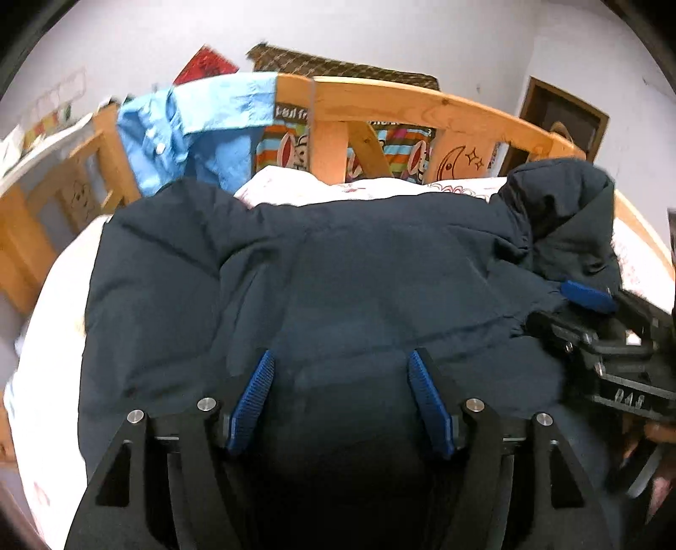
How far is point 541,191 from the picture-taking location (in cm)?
16.6

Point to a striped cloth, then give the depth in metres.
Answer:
[392, 140], 1.787 metres

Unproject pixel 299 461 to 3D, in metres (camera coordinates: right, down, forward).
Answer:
(-0.016, 0.066, 0.081)

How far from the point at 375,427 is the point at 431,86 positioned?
2.213 meters

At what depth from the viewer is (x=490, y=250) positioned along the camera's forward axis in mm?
168

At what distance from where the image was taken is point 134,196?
51.1 cm

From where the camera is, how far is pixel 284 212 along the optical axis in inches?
5.97

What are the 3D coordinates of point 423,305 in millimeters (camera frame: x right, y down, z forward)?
(44, 10, 133)

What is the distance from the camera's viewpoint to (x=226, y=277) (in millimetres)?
134

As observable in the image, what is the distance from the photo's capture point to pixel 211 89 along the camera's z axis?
403 millimetres

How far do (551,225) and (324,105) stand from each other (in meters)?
0.257

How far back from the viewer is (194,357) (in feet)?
0.359

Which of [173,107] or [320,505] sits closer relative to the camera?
[320,505]

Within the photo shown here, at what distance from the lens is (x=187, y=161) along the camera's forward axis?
492 millimetres

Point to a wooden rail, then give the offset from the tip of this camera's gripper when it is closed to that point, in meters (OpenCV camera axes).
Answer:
(422,101), offset (0.099, -0.260, 0.112)

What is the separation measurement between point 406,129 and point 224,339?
84.44 inches

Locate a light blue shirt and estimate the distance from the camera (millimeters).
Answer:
[190, 126], 418 millimeters

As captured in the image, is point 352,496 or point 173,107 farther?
point 173,107

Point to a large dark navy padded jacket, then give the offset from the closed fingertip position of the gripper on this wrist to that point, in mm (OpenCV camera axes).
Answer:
(338, 270), offset (-2, -43, 7)

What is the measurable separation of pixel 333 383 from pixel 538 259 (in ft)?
0.683

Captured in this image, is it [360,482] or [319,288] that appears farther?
[319,288]
